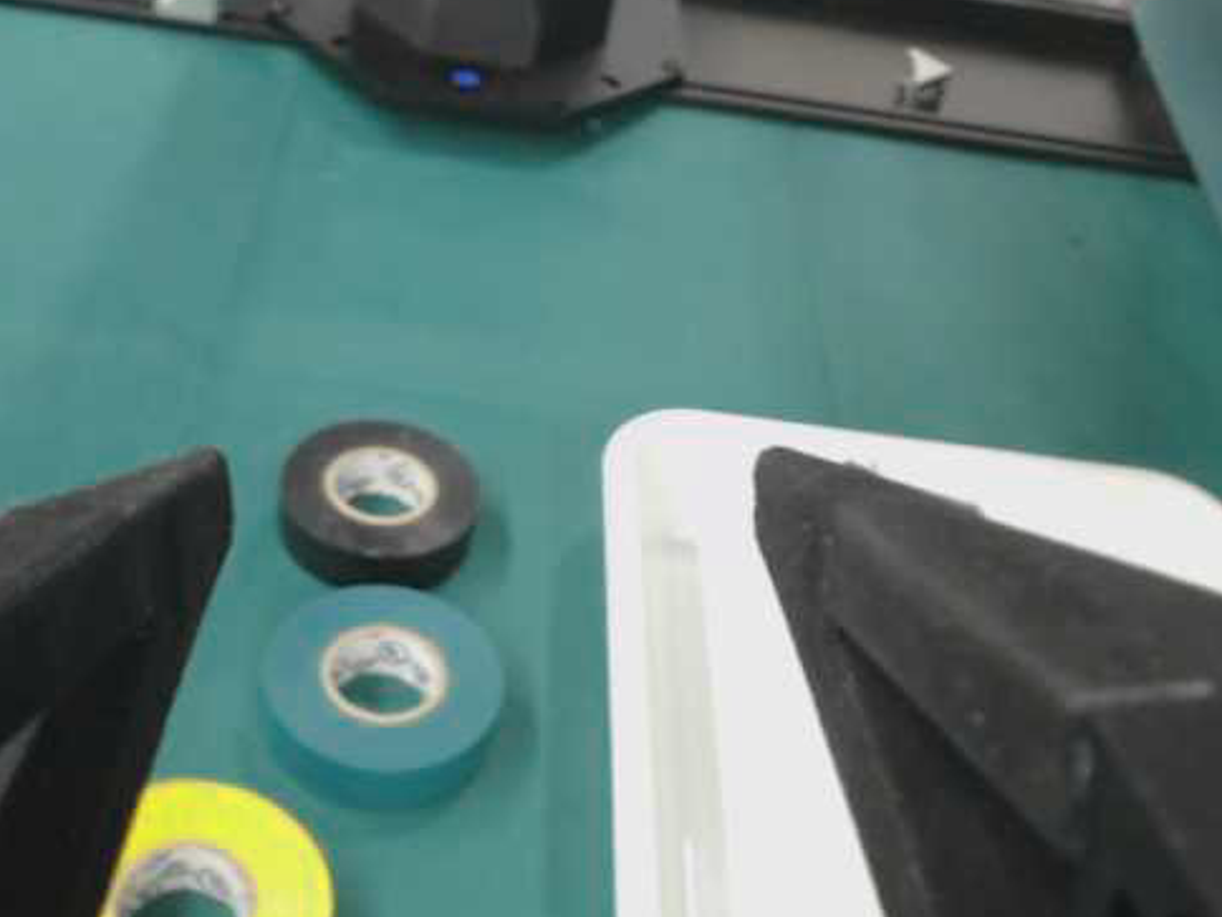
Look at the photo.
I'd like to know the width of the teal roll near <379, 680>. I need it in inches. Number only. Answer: 2.7
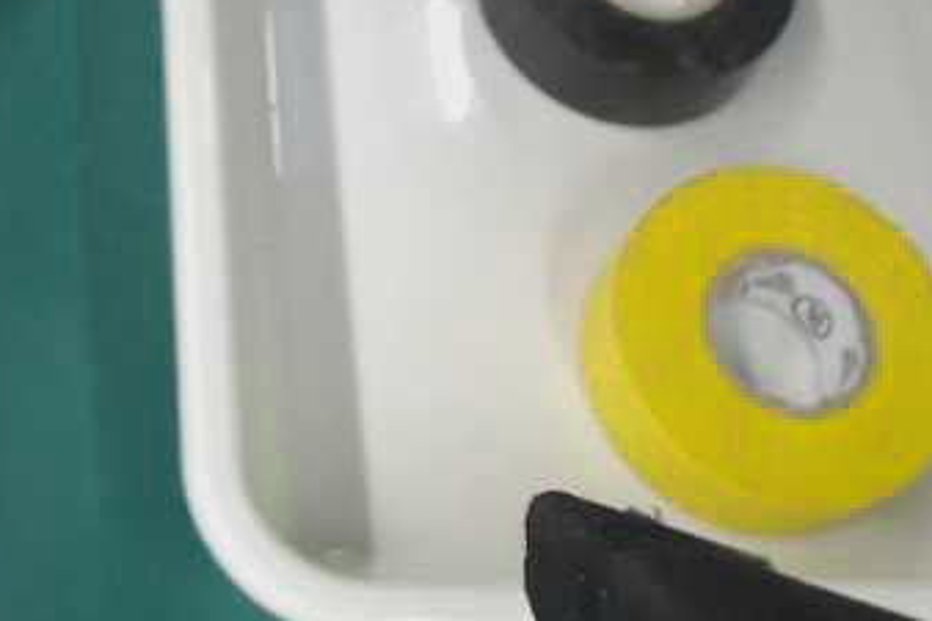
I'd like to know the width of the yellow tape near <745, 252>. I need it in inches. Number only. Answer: 2.8
